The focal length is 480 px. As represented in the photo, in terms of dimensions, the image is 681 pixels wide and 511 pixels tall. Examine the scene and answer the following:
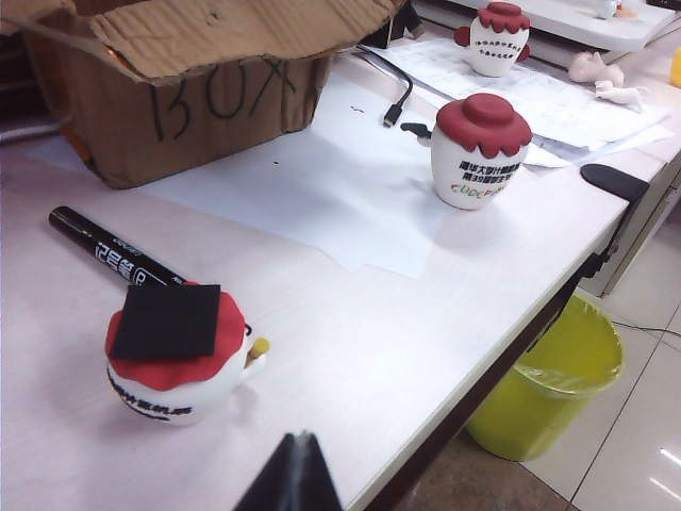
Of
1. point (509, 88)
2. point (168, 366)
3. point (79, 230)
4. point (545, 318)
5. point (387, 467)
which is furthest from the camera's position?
point (509, 88)

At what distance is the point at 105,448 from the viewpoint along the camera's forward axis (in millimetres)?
198

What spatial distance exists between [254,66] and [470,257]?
20.2 centimetres

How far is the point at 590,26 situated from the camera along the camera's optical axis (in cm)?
57.0

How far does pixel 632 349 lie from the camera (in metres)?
1.053

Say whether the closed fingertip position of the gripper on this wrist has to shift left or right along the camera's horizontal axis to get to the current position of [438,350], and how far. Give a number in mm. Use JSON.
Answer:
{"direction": "right", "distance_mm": 56}

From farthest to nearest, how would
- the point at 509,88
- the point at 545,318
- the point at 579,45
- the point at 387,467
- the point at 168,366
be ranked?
1. the point at 579,45
2. the point at 509,88
3. the point at 545,318
4. the point at 387,467
5. the point at 168,366

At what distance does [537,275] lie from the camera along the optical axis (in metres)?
0.309

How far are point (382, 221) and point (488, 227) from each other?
0.076 metres

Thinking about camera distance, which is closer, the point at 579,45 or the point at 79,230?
the point at 79,230

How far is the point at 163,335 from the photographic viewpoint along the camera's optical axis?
0.578ft

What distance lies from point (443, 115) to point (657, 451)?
0.856 meters

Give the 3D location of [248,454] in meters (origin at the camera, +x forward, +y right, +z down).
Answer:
(0.203, -0.042, 0.082)

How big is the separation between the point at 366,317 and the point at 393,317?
0.015 metres

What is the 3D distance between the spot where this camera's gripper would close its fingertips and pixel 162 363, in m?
0.097

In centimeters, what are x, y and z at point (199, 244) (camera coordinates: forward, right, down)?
(29.8, -9.2, -0.8)

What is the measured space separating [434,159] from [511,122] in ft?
0.181

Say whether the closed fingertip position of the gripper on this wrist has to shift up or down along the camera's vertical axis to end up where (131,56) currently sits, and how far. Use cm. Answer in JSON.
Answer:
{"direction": "up", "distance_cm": 12.7}

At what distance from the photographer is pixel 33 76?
1.110 ft

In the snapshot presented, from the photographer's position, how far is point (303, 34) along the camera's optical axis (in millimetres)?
276

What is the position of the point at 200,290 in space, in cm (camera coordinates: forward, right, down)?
(19.5, -6.0, 1.3)

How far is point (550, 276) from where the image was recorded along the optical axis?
1.015 ft

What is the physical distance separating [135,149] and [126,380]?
0.189 meters

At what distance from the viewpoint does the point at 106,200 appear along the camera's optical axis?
32.0cm

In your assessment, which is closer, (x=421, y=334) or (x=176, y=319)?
(x=176, y=319)

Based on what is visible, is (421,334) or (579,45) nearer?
(421,334)

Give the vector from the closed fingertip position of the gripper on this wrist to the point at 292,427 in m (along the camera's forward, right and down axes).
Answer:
(0.119, -0.016, 0.037)
